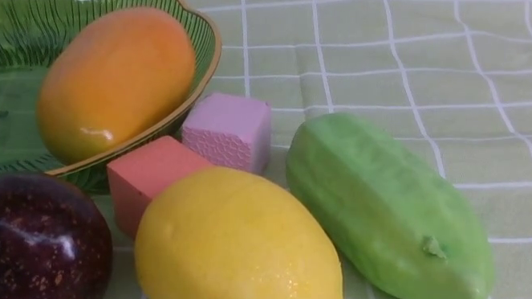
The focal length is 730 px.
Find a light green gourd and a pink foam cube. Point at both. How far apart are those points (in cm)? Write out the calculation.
Light green gourd: at (398, 218), depth: about 29.1 cm
Pink foam cube: at (226, 128), depth: about 35.1 cm
Difference across the image: about 8.3 cm
Depth difference = 35.1 - 29.1 = 6.0 cm
Distance = sqrt(difference across the image^2 + depth difference^2) = sqrt(8.3^2 + 6.0^2) = 10.2 cm
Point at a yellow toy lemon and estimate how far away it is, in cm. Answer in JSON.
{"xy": [237, 258], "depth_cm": 25.6}
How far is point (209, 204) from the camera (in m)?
0.273
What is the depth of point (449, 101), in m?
0.442
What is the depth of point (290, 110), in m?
0.435
